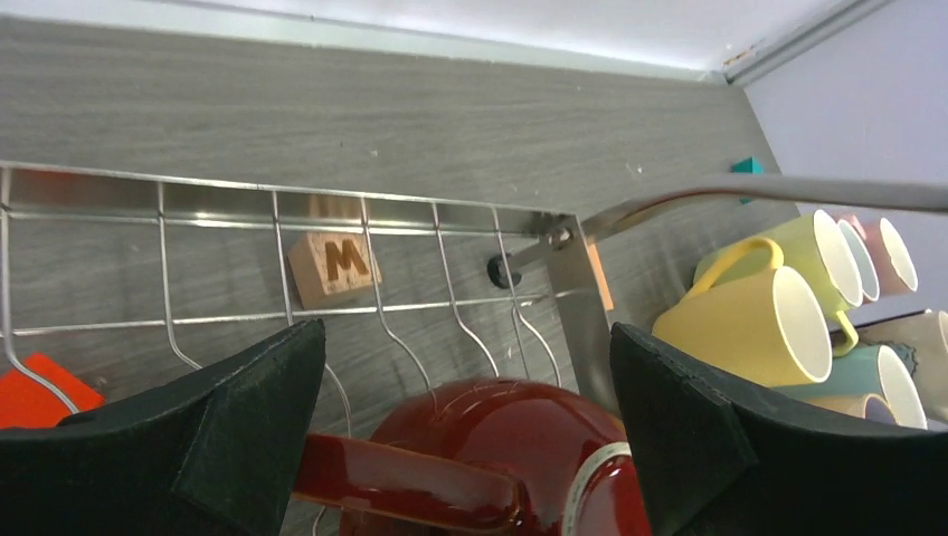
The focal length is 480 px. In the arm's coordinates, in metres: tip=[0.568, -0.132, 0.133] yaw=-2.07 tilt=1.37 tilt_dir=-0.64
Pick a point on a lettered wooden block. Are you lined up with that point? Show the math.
Lettered wooden block: pixel (330, 262)
Where the gripper would land, going straight down: (339, 390)
Offset right in the picture ≈ -0.023 m
Offset up in the picture ≈ 0.048 m
Picture right, in the arm's axes = (cos(yaw), sin(yaw)) = (cos(-2.07), sin(-2.07)) = (-0.479, -0.878)
Picture up, in the arm's axes = (-sin(yaw), cos(yaw)) = (0.878, -0.479)
Move = offset right × picture right + offset up × picture up = -0.023 × (-0.479, -0.878) + 0.048 × (0.878, -0.479) = (0.053, -0.003) m
Target = tip + move = (0.568, -0.132) + (0.053, -0.003) = (0.621, -0.135) m
Length of the move = √(0.053² + (-0.003)²) = 0.053 m
Lined up (within 0.02 m)? 0.053 ≥ 0.02, so no
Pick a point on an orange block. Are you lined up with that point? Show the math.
Orange block: pixel (30, 407)
Where the gripper would land, going straight down: (339, 390)
Offset right in the picture ≈ -0.106 m
Offset up in the picture ≈ -0.023 m
Picture right, in the arm's axes = (cos(yaw), sin(yaw)) = (cos(-2.07), sin(-2.07)) = (-0.479, -0.878)
Picture up, in the arm's axes = (-sin(yaw), cos(yaw)) = (0.878, -0.479)
Move = offset right × picture right + offset up × picture up = -0.106 × (-0.479, -0.878) + (-0.023) × (0.878, -0.479) = (0.031, 0.104) m
Target = tip + move = (0.568, -0.132) + (0.031, 0.104) = (0.599, -0.028) m
Length of the move = √(0.031² + 0.104²) = 0.109 m
Lined up (within 0.02 m)? 0.109 ≥ 0.02, so no
